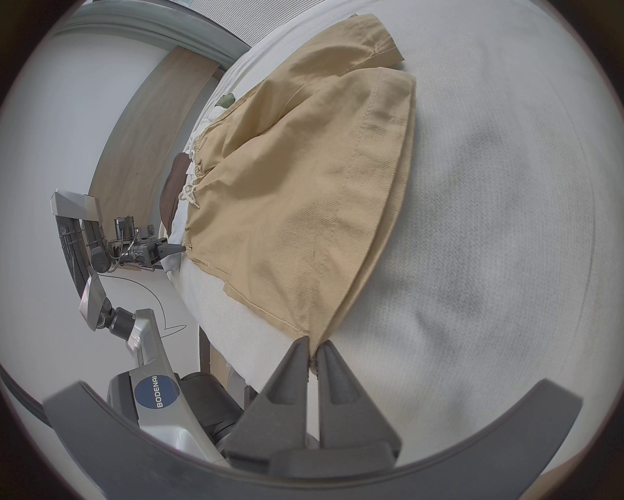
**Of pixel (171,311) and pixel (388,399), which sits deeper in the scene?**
pixel (171,311)

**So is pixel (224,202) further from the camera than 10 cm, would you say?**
yes

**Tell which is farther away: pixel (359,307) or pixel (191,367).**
pixel (191,367)

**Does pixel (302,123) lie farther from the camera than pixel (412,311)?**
yes

